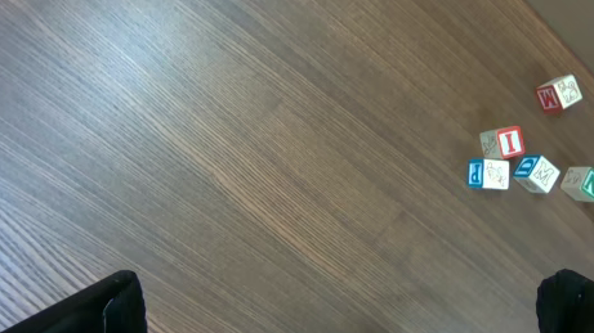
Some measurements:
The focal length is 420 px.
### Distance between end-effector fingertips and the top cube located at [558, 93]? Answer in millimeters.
440

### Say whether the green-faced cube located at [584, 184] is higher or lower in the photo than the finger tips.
higher

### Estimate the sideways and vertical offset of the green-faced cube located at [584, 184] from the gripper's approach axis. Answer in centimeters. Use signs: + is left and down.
[-25.9, 16.9]

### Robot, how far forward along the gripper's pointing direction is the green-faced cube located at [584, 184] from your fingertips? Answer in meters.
0.324

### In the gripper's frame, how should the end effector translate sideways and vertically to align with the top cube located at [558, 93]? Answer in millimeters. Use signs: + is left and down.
[-230, 78]

